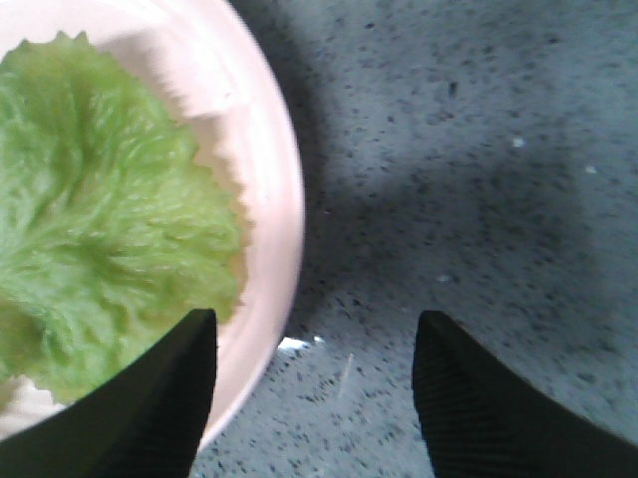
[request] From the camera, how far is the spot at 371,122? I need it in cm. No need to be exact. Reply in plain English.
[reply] The depth of the spot at 371,122 is 17 cm.
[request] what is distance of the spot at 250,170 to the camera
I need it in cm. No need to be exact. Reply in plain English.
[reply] The spot at 250,170 appears at a camera distance of 17 cm.
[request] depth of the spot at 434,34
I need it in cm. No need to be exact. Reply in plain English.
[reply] The spot at 434,34 is at a depth of 17 cm.
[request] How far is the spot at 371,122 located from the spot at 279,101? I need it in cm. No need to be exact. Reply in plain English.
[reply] The vector from the spot at 371,122 to the spot at 279,101 has a length of 4 cm.
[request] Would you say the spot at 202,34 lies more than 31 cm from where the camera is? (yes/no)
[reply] No.
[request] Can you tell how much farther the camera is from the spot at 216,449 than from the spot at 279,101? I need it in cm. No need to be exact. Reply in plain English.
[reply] Along the optical axis, the spot at 216,449 is offset behind the spot at 279,101 by 4 cm.
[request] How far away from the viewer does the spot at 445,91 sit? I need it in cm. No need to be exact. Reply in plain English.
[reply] The estimated depth of the spot at 445,91 from the camera is 17 cm.
